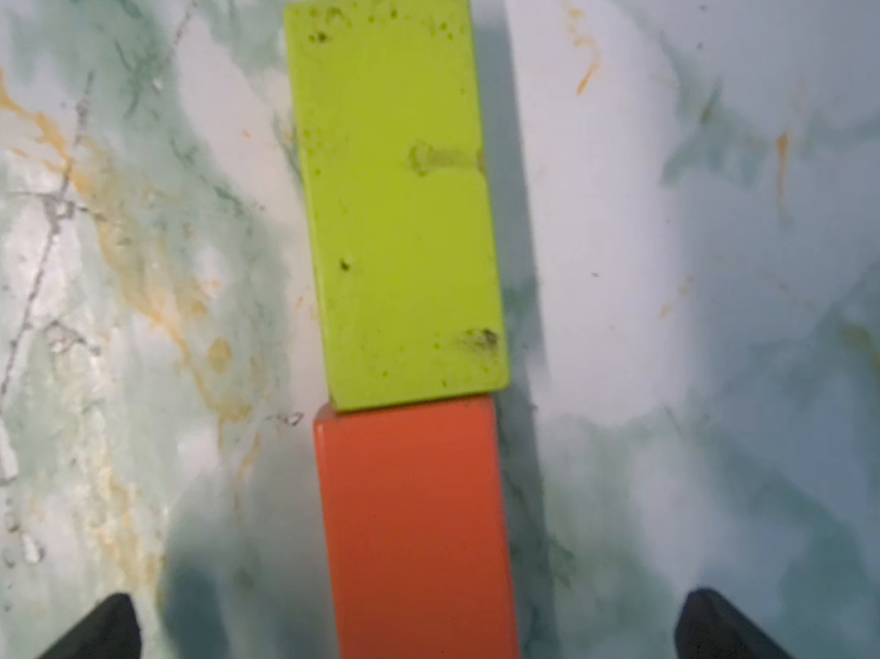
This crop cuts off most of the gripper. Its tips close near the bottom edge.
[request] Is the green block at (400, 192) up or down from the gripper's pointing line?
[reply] up
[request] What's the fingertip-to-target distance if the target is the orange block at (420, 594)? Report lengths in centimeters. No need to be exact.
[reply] 1
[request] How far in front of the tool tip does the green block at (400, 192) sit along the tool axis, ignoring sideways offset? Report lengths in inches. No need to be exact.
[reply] 1
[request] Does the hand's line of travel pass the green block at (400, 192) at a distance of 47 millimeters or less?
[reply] No
